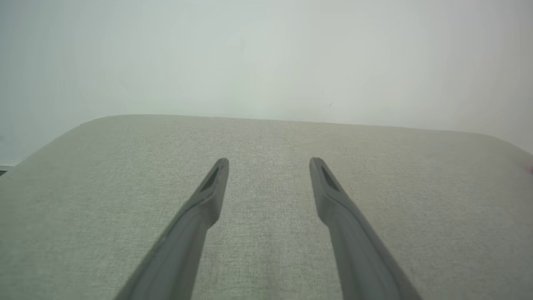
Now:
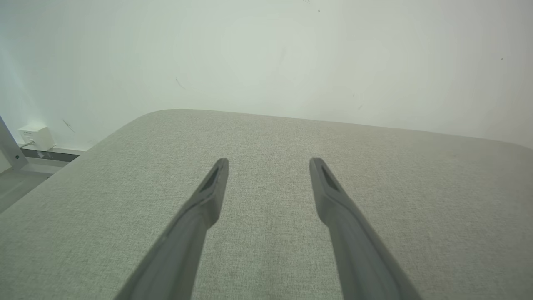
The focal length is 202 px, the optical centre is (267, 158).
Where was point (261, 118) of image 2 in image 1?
[220, 123]
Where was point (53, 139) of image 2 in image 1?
out of view
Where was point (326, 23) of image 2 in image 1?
[289, 12]
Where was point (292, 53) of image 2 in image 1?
[255, 47]
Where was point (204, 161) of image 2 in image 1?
[138, 187]
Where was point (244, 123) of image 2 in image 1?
[198, 131]
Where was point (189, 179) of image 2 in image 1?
[115, 214]
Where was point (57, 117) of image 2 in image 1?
out of view
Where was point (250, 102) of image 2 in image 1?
[212, 102]
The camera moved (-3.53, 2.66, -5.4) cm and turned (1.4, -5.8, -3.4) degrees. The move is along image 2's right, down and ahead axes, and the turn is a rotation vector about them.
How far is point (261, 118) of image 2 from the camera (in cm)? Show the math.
Same point in image 1: (220, 123)
Lens distortion: small
Without the rotation = (220, 123) rotated by (-1.4, 5.8, 3.4) degrees = (243, 127)
Disparity in x = 243 - 261 = -18 px
Pixels from centre = 243 - 267 = -24 px
Depth = (focal length * move right - pixels from centre * move ahead) / disparity = (202 * (-3.53) - (-24) * (-5.4)) / (-18) = (-713.06 - 129.6) / (-18) = -842.66 / (-18) = 46.8 cm
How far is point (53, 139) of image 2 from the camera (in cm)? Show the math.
Same point in image 1: out of view, so can't triangulate
Depth: about 77.3 cm
